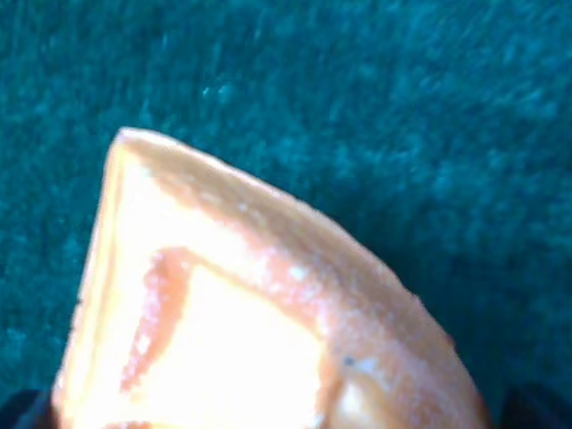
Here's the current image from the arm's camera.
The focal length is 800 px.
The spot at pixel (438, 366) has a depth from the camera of 3.9 inches.
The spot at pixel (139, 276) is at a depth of 3.5 inches.
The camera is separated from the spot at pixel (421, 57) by 9.5 inches.
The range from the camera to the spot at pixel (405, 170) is 9.8 inches.
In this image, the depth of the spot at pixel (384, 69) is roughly 9.5 inches.
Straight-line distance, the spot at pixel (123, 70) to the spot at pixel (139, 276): 6.0 inches.
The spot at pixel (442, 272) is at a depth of 10.2 inches.
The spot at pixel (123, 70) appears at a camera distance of 9.1 inches.
